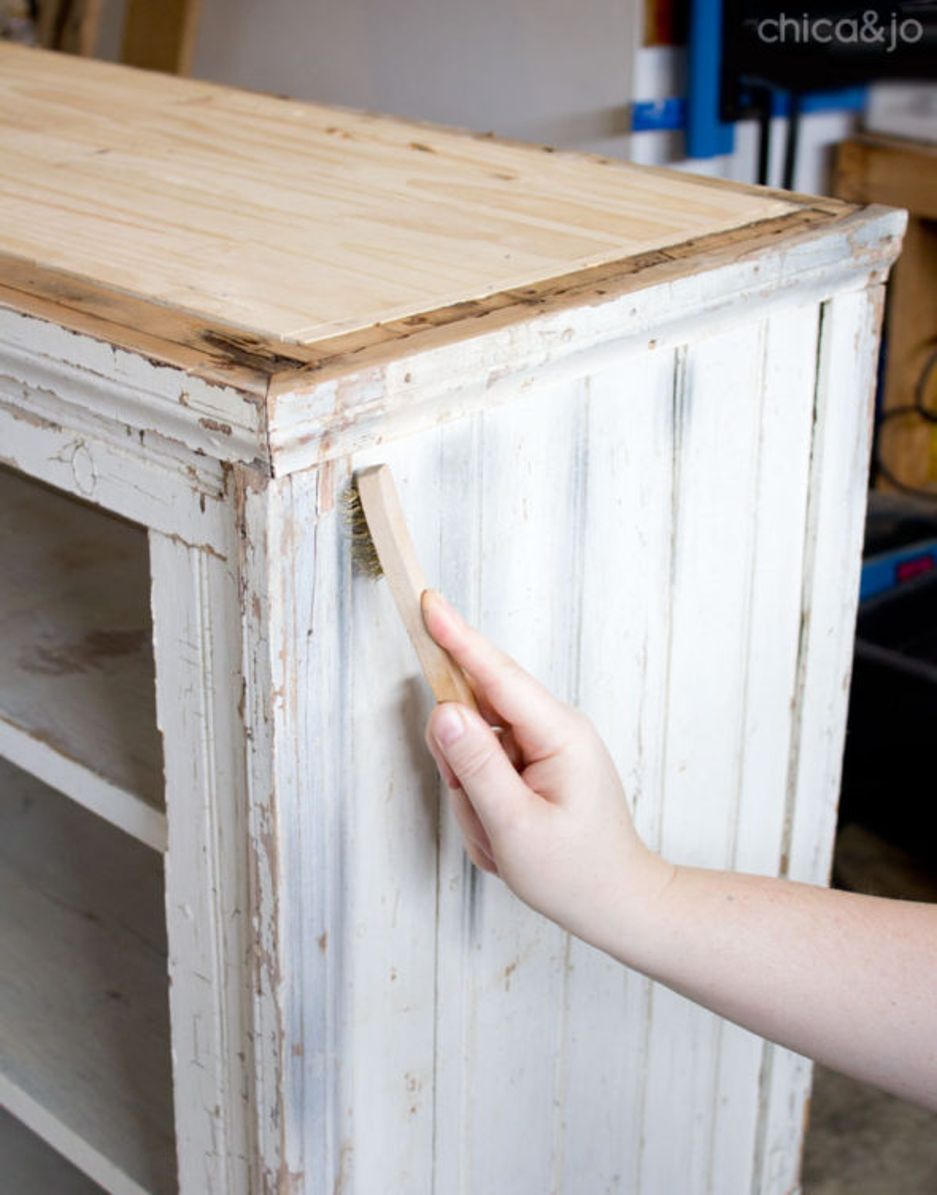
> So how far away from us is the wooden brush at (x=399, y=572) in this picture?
About 41.6 inches
